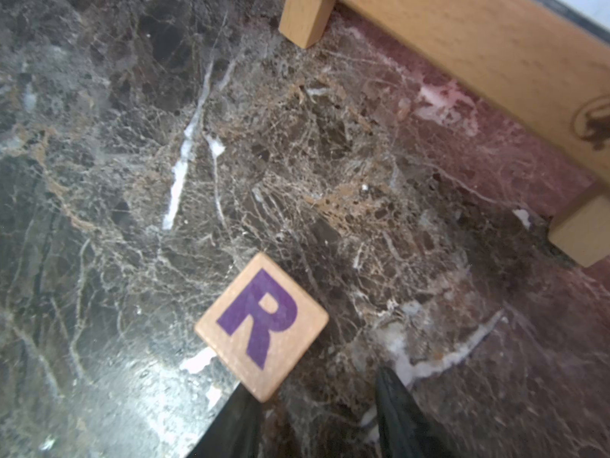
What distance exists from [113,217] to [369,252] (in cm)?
11.4

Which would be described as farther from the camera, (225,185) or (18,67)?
(18,67)

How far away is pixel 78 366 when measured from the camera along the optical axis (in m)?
0.103

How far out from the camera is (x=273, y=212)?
0.115 meters

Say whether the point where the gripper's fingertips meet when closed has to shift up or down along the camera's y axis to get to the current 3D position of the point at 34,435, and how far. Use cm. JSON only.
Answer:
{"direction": "down", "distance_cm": 1.9}

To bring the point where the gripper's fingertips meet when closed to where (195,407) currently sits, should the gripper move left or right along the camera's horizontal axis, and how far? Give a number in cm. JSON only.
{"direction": "left", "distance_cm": 4.6}

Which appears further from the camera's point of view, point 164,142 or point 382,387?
point 164,142

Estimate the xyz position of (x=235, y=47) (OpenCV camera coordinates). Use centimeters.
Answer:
(-3.7, -8.9, 13.9)

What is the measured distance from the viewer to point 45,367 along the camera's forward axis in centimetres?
10.3

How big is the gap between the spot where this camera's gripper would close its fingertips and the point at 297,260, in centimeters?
4.4

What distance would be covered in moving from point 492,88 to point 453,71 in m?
0.012

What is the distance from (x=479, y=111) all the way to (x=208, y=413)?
0.564 feet

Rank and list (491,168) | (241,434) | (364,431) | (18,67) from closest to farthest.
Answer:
(241,434)
(364,431)
(491,168)
(18,67)

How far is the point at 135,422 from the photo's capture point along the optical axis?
9.7 centimetres

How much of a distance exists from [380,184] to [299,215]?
3.9 centimetres

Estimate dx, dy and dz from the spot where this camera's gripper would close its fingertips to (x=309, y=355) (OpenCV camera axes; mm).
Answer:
(-3, -7, 6)

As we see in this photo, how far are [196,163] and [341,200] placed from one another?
6.9cm

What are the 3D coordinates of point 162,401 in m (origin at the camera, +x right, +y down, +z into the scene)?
(-0.054, 0.061, 0.098)

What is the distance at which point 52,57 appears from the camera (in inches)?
5.57

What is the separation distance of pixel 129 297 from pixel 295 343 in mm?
79

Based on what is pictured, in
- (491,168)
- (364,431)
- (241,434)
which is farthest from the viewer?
(491,168)

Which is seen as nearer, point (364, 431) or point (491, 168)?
point (364, 431)

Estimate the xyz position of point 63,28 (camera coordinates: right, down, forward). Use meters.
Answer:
(-0.130, -0.100, 0.146)

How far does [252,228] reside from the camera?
0.373 ft

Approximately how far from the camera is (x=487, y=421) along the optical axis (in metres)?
0.091

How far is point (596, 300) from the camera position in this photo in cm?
9.9

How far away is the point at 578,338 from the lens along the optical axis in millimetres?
96
